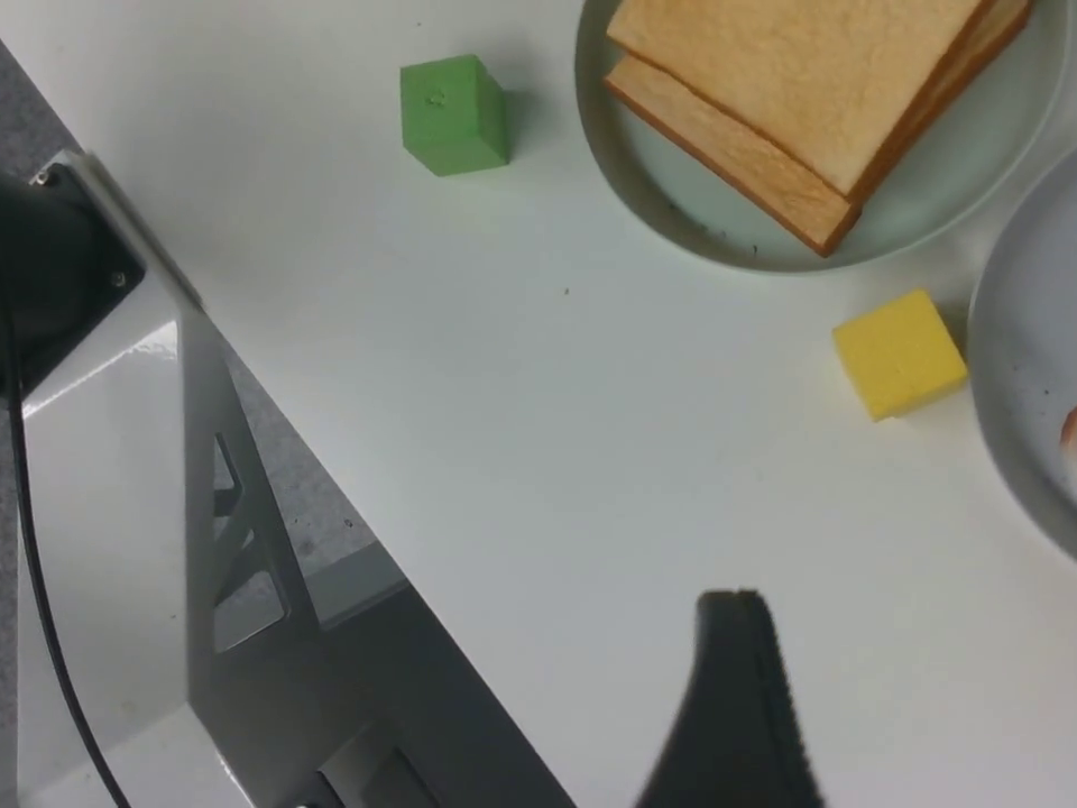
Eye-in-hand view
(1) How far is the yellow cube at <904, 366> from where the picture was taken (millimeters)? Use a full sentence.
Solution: Along the camera's viewing axis, the yellow cube at <904, 366> is 353 millimeters out.
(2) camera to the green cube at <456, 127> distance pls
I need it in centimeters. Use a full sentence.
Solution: Seen from the camera, the green cube at <456, 127> lies at a depth of 42 centimeters.
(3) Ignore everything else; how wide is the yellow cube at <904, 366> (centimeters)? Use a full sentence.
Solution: To fit around the yellow cube at <904, 366>, the fingers should spread 4 centimeters.
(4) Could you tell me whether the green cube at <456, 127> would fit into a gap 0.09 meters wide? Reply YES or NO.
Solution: YES
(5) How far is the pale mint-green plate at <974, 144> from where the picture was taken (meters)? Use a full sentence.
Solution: The camera sees the pale mint-green plate at <974, 144> at a depth of 0.39 meters.
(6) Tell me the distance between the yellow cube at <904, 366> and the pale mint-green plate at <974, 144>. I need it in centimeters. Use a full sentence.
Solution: The pale mint-green plate at <974, 144> lies at a distance from the yellow cube at <904, 366> of about 10 centimeters.
